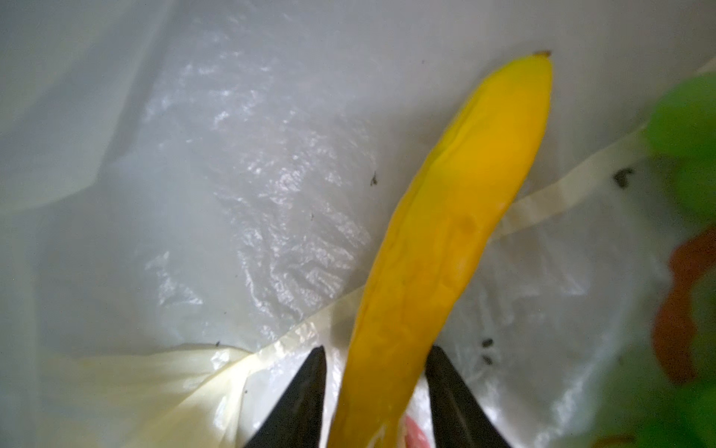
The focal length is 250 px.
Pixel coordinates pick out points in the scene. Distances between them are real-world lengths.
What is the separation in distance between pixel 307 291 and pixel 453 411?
0.221ft

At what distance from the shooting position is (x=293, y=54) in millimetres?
96

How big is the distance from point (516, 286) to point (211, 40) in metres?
0.149

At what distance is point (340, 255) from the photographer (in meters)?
0.103

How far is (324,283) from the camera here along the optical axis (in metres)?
0.106

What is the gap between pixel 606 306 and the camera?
0.083 m

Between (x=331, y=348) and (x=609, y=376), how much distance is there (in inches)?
3.95

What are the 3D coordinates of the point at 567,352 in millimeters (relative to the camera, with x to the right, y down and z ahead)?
(67, 44, 87)

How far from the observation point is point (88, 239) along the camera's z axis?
13.2 centimetres

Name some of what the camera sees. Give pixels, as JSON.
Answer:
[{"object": "banana", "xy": [446, 240]}]

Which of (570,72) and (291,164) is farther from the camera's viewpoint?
(291,164)

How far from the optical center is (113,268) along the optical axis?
13.1 cm

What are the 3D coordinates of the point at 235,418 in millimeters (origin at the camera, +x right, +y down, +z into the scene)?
(-66, 89, 119)

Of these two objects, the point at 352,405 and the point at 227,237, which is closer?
the point at 352,405

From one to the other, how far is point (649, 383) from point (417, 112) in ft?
0.377

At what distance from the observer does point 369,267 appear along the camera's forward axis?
0.100m

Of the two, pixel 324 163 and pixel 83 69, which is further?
pixel 83 69

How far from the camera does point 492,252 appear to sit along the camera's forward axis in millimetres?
89
